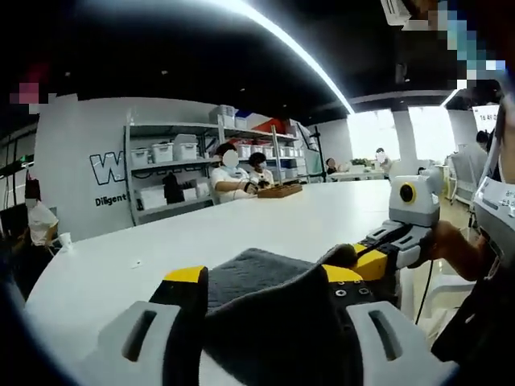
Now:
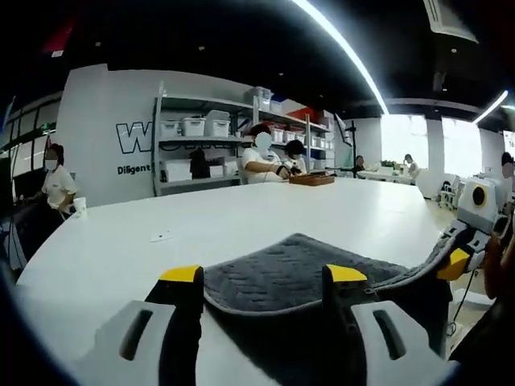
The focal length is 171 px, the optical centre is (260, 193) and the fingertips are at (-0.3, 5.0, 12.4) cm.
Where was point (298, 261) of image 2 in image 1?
[247, 274]
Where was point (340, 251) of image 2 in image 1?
[289, 260]
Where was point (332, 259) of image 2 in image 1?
[279, 268]
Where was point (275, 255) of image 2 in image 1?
[230, 269]
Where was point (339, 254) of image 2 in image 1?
[287, 263]
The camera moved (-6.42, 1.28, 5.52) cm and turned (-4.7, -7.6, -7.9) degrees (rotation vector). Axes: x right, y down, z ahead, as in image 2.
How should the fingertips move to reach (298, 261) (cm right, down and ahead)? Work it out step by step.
In image 1: (247, 274)
Lens distortion: too large to triangulate
Depth ≈ 26.2 cm
Right of the camera ≈ 6.2 cm
Down from the camera ≈ 11.4 cm
Offset = (right, down, depth) − fingertips = (6.2, 11.4, 26.2) − (-0.3, 5.0, 12.4) = (6.5, 6.4, 13.8) cm
Is that point where the fingertips would close? no
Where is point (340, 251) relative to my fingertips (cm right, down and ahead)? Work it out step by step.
In image 1: (289, 260)
Lens distortion: too large to triangulate
Depth ≈ 27.9 cm
Right of the camera ≈ 14.9 cm
Down from the camera ≈ 10.8 cm
Offset = (right, down, depth) − fingertips = (14.9, 10.8, 27.9) − (-0.3, 5.0, 12.4) = (15.2, 5.8, 15.5) cm
Is that point where the fingertips would close? no
